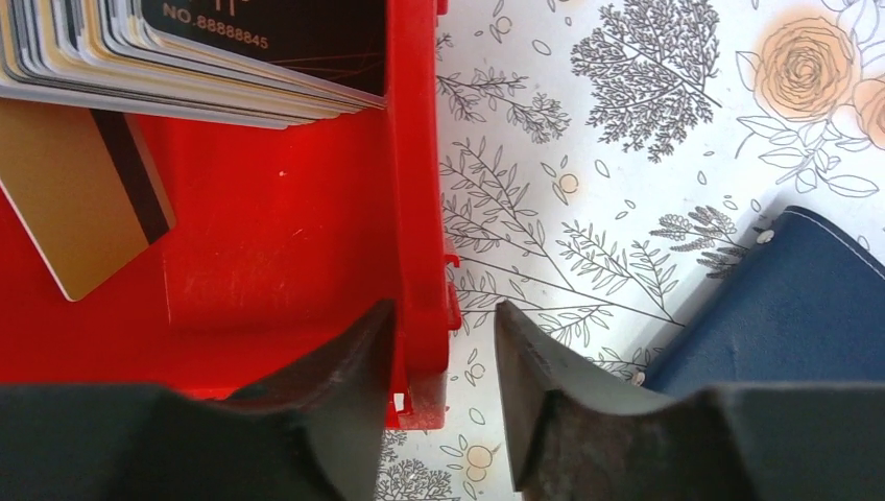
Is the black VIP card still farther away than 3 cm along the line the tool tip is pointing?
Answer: Yes
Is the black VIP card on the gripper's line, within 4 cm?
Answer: No
